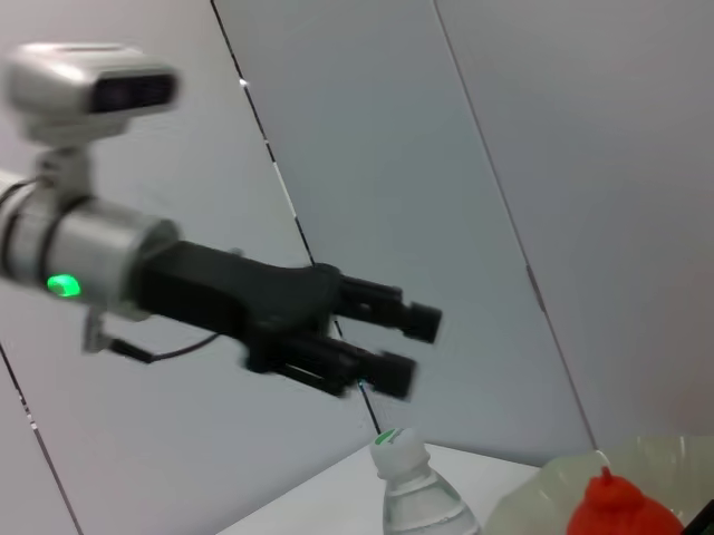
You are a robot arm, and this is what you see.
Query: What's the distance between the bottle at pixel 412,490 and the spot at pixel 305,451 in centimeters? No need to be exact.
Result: 58 cm.
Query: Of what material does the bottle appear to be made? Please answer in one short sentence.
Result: The bottle appears to be made of clear plastic.
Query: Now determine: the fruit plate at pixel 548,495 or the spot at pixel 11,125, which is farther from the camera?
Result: The spot at pixel 11,125.
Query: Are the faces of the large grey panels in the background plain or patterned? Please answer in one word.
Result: Plain
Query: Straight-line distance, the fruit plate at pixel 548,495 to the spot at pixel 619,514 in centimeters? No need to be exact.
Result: 10 cm.
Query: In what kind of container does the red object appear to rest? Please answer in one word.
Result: Bowl
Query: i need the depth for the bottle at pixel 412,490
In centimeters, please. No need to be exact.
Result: 40 cm.
